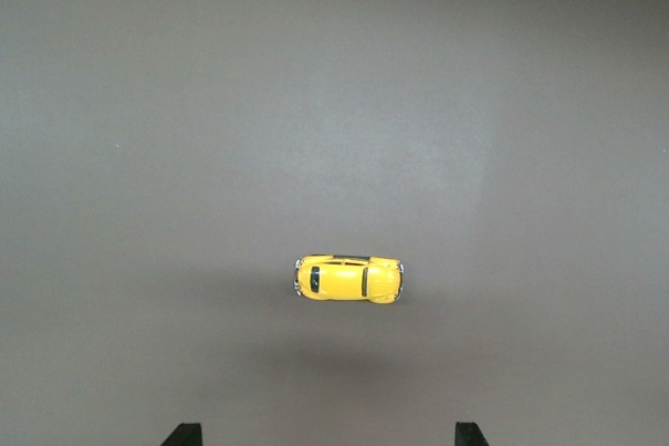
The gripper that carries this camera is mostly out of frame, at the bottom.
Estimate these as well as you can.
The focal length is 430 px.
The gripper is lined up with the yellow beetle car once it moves 0.9 inches to the left and 1.3 inches up.
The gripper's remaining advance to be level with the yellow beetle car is 10.1 inches.
